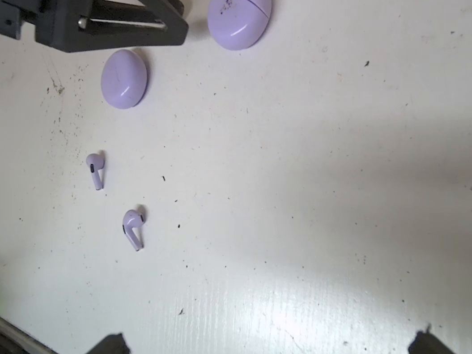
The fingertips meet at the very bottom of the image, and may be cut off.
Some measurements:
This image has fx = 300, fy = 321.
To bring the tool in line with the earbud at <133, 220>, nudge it left.
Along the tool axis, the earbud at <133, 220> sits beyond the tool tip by 15 centimeters.
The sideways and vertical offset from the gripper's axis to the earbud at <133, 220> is 11 centimeters to the left and 6 centimeters down.
